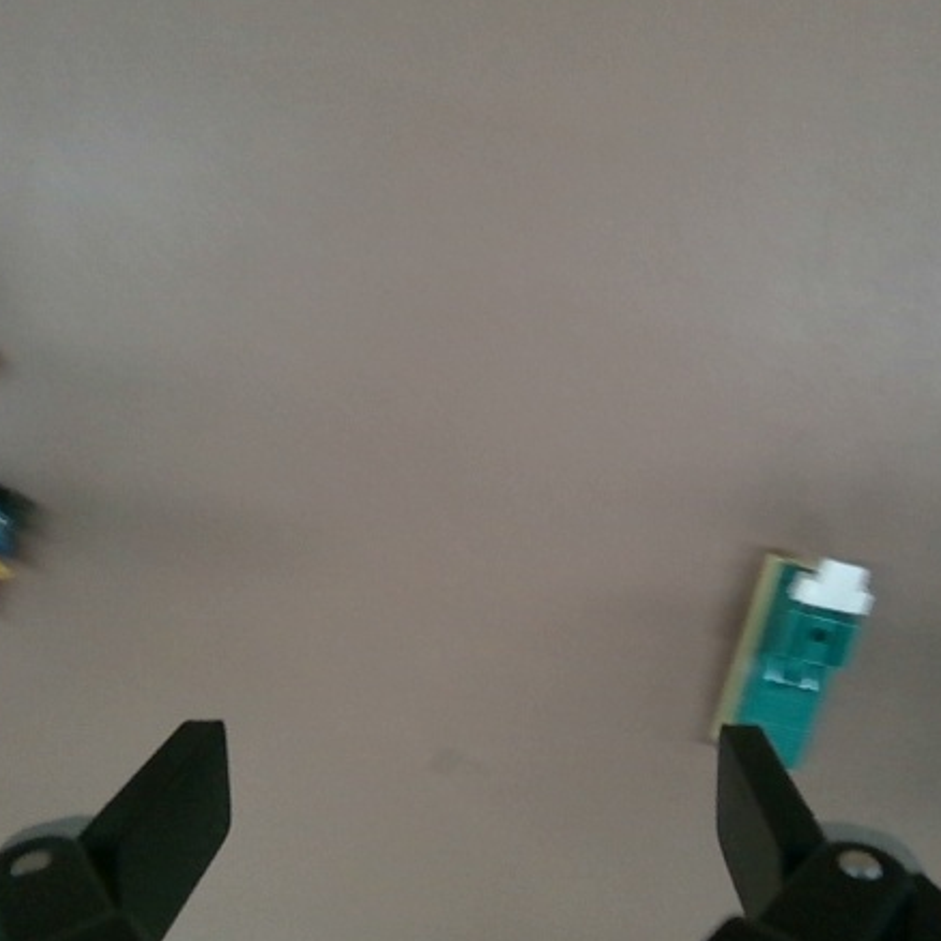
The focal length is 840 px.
The picture puts the switch at a depth of forty-six centimetres.
The switch is positioned to the gripper's right.
